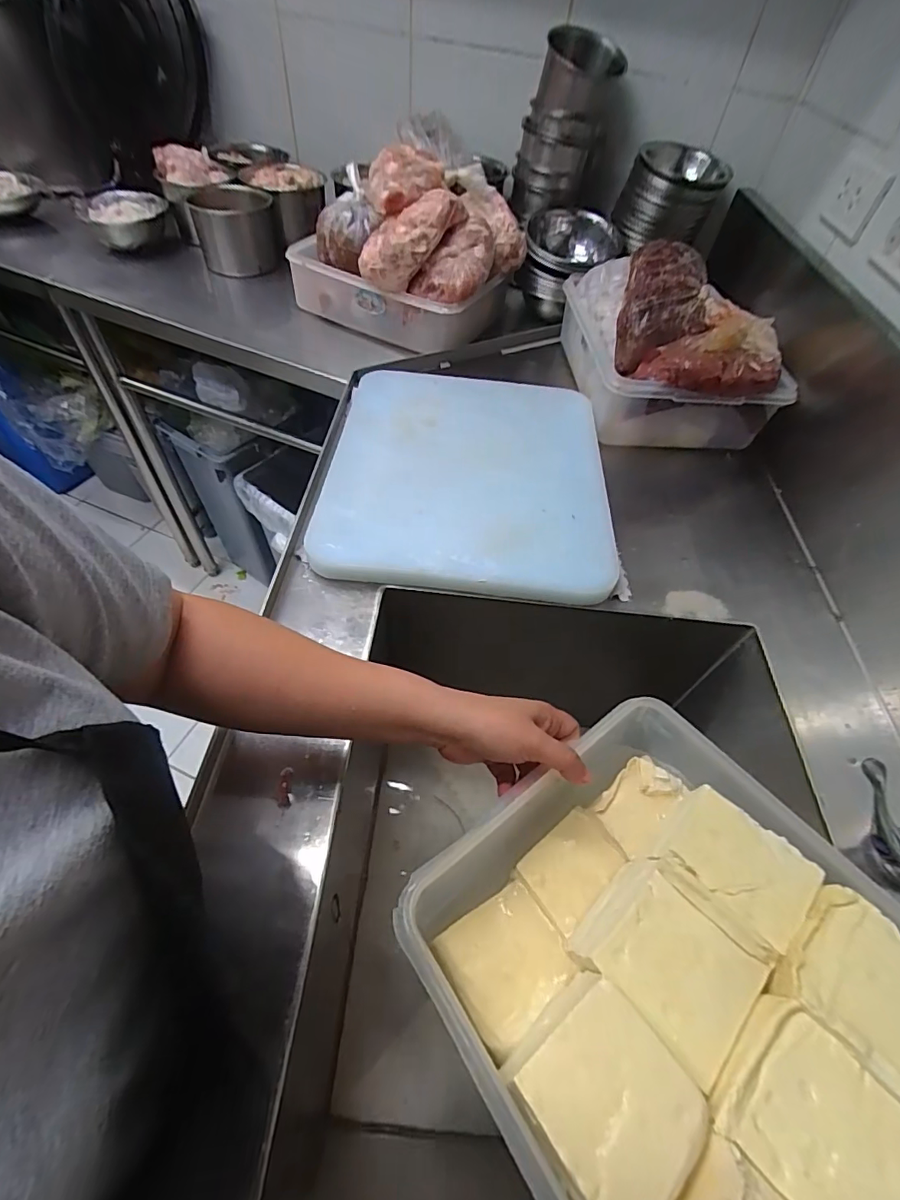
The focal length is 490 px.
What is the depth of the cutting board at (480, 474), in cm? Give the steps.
Edge pixels: (302, 542), (616, 542)
True span: about 39.8 cm
Span in pixels = 616 - 302 = 314 px
Distance from the camera = focal length * true span / span in pixels = 490 * 39.8 / 314 = 62.1 cm
